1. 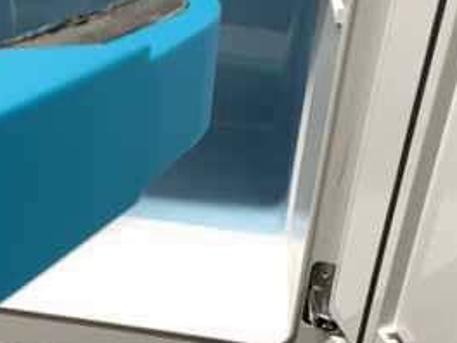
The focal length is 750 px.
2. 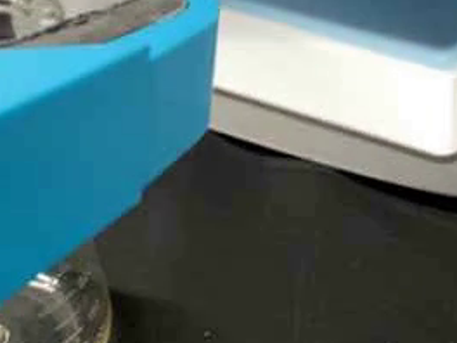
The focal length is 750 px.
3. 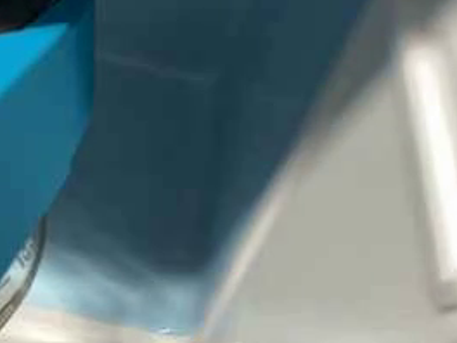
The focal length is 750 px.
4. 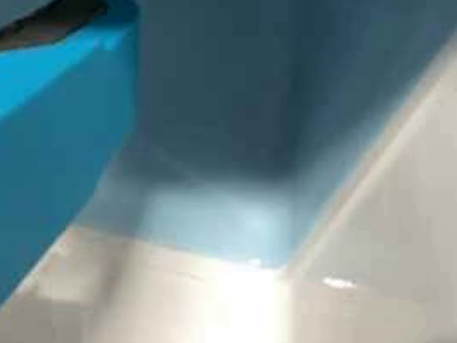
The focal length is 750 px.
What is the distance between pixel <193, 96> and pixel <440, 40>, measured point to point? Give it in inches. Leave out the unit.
4.0
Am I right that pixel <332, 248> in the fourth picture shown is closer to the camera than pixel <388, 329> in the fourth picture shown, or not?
No
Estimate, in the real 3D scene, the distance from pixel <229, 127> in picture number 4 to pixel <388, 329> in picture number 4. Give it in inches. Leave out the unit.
3.9
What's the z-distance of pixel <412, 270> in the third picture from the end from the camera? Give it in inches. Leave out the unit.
13.5
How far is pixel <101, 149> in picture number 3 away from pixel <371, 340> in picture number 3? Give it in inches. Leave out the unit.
7.1
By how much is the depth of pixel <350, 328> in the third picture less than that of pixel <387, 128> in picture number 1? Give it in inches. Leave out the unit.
5.3
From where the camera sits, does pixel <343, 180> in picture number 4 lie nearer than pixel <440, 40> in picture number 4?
No
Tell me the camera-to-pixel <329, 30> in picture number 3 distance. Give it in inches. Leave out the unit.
7.5
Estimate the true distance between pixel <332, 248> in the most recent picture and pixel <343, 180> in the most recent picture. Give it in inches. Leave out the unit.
0.7
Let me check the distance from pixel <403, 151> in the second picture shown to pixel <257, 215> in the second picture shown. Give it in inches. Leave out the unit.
3.1
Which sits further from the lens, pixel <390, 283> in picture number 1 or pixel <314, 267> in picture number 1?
pixel <314, 267> in picture number 1
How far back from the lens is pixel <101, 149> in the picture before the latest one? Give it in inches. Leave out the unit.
11.5
